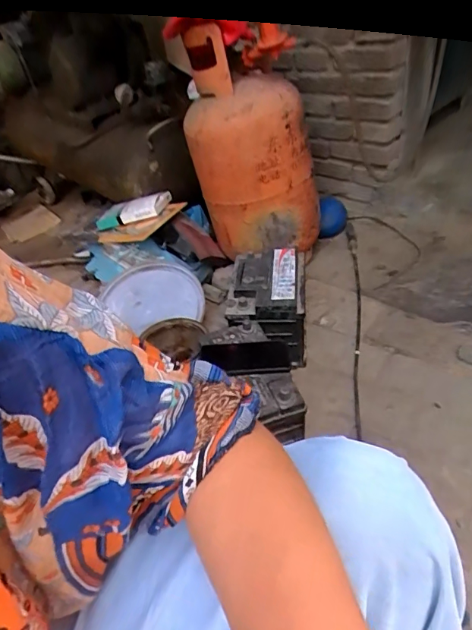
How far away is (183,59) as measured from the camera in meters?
1.433

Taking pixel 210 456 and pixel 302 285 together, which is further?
pixel 302 285

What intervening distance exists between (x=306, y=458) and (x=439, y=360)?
813 millimetres

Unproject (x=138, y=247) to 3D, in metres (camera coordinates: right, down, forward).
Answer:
(-0.274, -0.191, 1.275)

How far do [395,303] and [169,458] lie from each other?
1.029 m

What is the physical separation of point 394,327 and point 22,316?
103.5 cm

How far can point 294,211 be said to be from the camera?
47.83 inches

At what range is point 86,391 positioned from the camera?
212mm

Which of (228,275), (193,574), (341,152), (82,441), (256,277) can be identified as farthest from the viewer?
(341,152)

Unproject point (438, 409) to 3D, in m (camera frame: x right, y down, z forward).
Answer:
(0.417, 0.194, 0.931)

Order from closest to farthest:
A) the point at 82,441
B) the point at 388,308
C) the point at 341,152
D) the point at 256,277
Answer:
the point at 82,441 → the point at 256,277 → the point at 388,308 → the point at 341,152

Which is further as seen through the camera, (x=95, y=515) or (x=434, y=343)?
(x=434, y=343)

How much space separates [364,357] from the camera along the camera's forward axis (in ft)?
3.493

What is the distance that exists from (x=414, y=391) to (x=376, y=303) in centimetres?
29.2

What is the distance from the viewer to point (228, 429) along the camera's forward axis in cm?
27.5

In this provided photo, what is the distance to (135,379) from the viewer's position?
9.07 inches

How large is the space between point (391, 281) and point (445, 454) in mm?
530

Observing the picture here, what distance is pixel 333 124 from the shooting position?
4.830 ft

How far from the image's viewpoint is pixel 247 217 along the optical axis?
3.985ft

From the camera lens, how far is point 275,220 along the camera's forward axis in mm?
1216

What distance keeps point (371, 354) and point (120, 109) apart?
1.079 m

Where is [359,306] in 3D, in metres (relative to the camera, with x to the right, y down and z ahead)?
(0.320, -0.023, 1.179)

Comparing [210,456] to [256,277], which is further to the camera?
[256,277]
